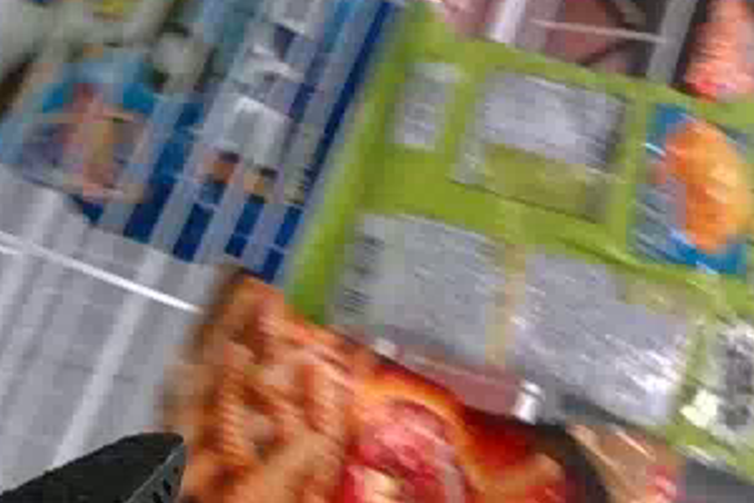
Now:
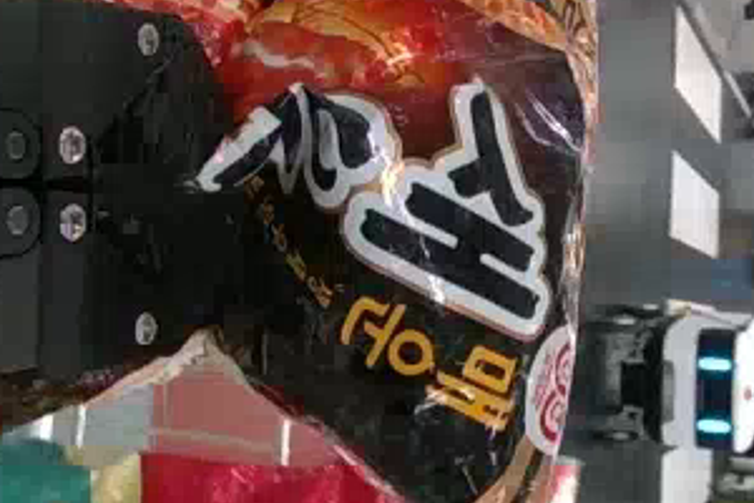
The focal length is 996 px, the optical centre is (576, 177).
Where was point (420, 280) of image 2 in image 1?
out of view
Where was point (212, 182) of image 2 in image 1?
out of view
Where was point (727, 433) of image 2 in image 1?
out of view
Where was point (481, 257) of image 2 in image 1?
out of view
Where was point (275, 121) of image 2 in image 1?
out of view
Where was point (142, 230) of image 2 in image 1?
out of view
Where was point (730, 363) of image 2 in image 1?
out of view
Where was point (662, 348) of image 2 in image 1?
out of view
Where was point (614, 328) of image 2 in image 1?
out of view
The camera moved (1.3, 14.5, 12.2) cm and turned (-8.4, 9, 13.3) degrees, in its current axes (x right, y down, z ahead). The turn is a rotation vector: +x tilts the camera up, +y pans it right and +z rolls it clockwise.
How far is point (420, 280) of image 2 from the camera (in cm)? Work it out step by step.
Match in image 1: out of view, so can't triangulate
Depth by eye ≈ 15.2 cm
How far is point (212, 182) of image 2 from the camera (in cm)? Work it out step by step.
Match in image 1: out of view, so can't triangulate
Depth by eye ≈ 15.6 cm
